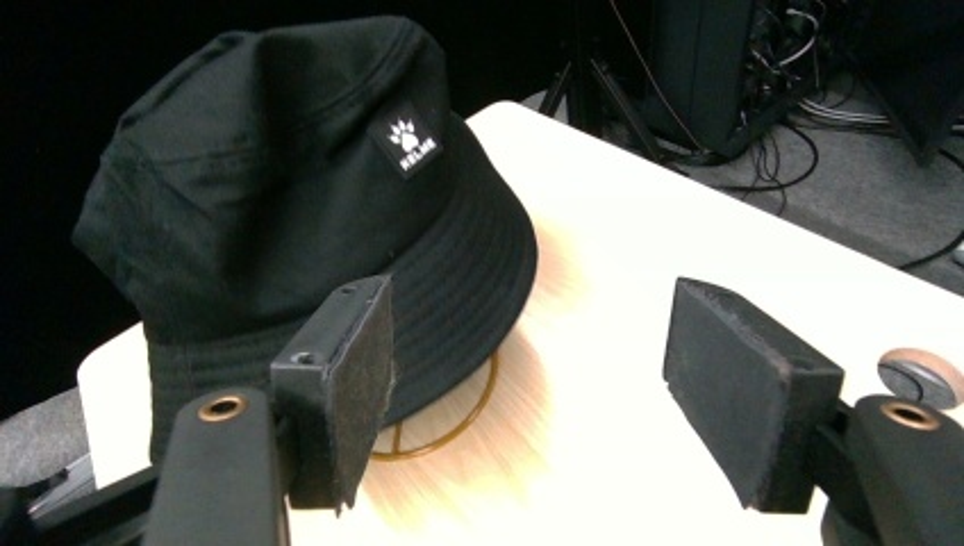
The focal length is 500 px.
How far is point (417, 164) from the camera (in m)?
0.25
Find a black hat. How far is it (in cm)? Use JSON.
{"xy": [296, 178], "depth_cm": 23.2}
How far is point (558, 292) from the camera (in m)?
0.44
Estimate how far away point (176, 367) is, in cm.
23.2
